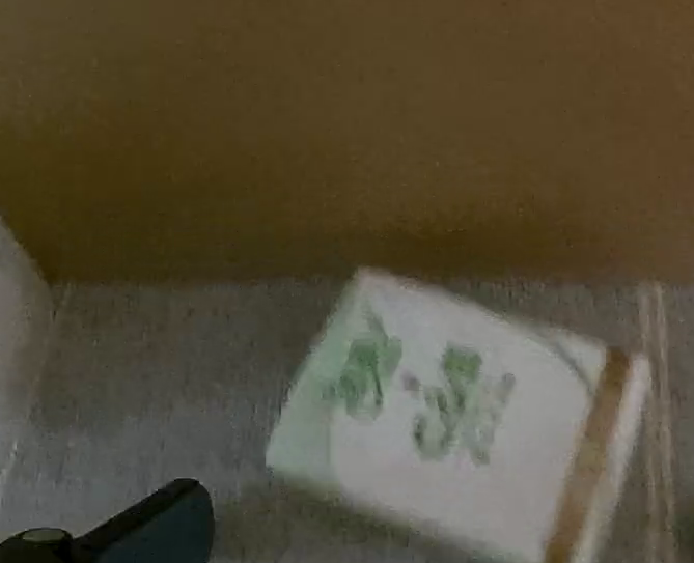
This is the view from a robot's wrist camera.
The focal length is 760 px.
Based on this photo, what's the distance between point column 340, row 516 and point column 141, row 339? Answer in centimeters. 6
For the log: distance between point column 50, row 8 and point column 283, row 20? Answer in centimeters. 4
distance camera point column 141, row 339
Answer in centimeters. 18
